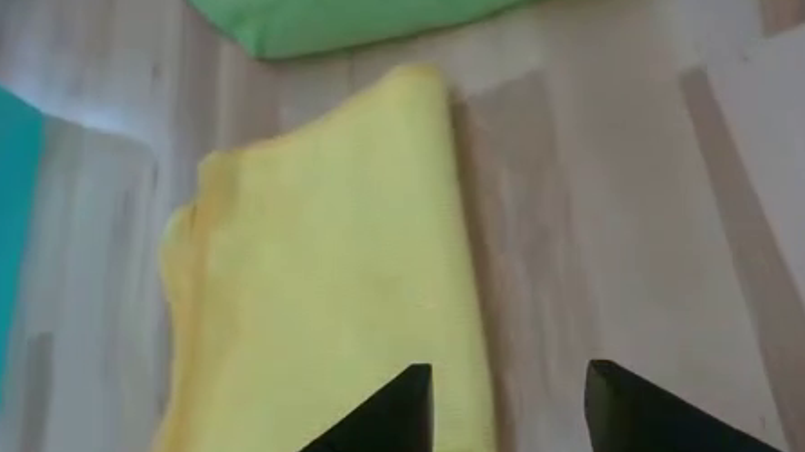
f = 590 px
Can you see the yellow towel? Reply YES or NO. Answer: YES
